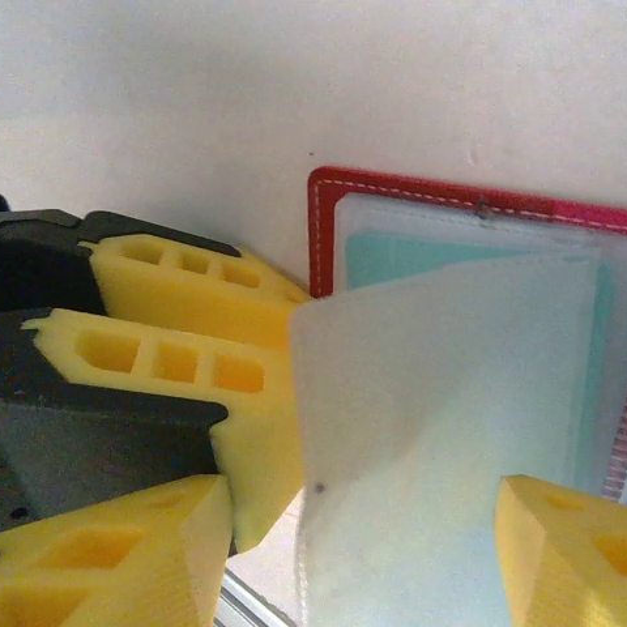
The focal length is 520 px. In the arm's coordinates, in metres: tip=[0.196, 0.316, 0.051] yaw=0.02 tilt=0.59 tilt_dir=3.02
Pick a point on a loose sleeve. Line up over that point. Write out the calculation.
Loose sleeve: pixel (444, 392)
Spot straight below the gripper: (380, 479)
Error right in the picture ≈ 0.006 m
Error up in the picture ≈ 0.015 m
Picture right, in the arm's axes = (cos(yaw), sin(yaw)) = (cos(0.02), sin(0.02)) = (1.000, 0.020)
Picture up, in the arm's axes = (-sin(yaw), cos(yaw)) = (-0.020, 1.000)
Move = error right · picture right + error up · picture up = 0.006 · (1.000, 0.020) + 0.015 · (-0.020, 1.000) = (0.006, 0.015) m
Goal = tip + move = (0.196, 0.316) + (0.006, 0.015) = (0.202, 0.331) m
Length of the move = √(0.006² + 0.015²) = 0.016 m
Lined up before moving (within 0.02 m)? 0.016 < 0.02, so yes
